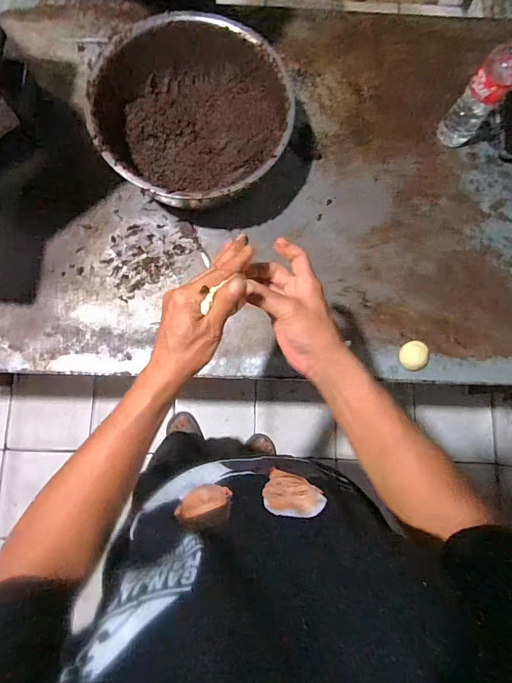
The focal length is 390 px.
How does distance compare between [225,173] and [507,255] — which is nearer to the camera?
[225,173]

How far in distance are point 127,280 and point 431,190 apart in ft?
2.115

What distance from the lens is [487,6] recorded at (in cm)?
167.9

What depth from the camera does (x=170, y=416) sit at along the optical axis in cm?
140.1

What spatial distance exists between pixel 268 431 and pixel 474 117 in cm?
111.7

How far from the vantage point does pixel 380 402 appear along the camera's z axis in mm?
400

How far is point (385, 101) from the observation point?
2.712ft

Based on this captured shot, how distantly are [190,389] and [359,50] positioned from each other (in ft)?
3.687

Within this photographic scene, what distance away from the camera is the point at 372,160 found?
2.627 ft

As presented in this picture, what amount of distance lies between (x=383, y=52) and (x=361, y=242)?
43.9 cm

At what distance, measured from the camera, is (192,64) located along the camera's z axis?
767mm

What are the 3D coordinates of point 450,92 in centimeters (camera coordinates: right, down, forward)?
(41.0, -52.6, 83.8)

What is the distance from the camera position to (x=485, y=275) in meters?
0.770

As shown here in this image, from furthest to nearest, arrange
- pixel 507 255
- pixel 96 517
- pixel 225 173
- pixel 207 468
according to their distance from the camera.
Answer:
1. pixel 507 255
2. pixel 225 173
3. pixel 207 468
4. pixel 96 517

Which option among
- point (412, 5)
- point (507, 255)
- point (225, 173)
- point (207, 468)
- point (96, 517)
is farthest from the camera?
point (412, 5)

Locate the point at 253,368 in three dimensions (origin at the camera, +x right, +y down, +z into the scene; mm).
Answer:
(-5, 51, 710)

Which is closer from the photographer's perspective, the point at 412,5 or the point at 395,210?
the point at 395,210

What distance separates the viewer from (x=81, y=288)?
715 millimetres

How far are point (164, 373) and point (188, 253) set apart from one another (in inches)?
16.69

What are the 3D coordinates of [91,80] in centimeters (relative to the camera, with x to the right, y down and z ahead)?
(-28.4, -44.7, 66.4)

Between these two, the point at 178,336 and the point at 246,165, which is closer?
the point at 178,336

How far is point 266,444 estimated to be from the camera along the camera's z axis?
4.452ft

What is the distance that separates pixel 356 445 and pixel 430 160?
0.681 m
